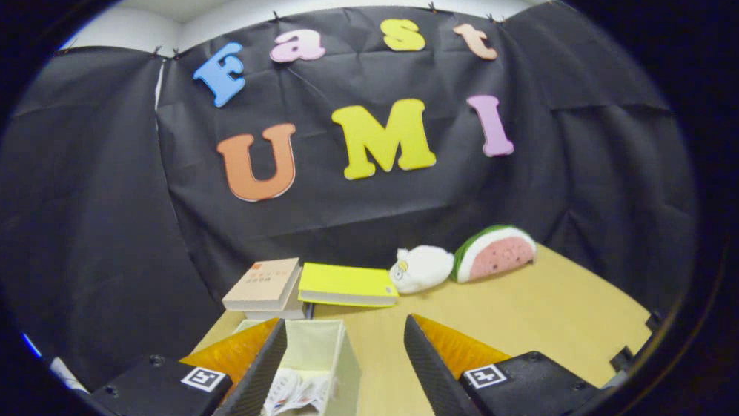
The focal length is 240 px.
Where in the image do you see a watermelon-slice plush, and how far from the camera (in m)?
(496,253), 0.631 m

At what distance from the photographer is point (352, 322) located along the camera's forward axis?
53.6 centimetres

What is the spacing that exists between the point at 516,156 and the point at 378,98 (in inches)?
25.84

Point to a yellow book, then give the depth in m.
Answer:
(346, 285), 0.601 m

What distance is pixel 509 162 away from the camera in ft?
2.97

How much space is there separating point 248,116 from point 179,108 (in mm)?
414

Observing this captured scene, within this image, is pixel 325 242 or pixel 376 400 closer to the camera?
pixel 376 400

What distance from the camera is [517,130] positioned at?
0.88 metres

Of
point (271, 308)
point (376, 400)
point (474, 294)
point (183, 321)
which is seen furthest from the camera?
point (183, 321)

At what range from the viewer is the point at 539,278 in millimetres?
541

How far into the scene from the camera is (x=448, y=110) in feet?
2.81

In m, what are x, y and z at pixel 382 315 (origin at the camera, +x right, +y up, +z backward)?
(0.038, -0.314, -0.555)

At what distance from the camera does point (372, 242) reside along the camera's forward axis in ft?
3.02

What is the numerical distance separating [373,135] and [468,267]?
24.21 inches

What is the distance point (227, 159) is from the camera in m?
0.82

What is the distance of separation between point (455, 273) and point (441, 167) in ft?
1.52

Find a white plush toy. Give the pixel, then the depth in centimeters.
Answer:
(422, 268), 63.6 centimeters

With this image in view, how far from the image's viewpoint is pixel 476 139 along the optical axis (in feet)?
2.87

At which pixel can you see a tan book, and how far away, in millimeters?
(263, 284), 582 millimeters

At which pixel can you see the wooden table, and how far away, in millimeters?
[531,314], 411 millimeters

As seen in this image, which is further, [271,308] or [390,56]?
[390,56]

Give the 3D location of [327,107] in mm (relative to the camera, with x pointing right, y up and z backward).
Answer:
(-147, 443, -824)

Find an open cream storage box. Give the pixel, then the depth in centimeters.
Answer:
(345, 388), 24.2 centimeters
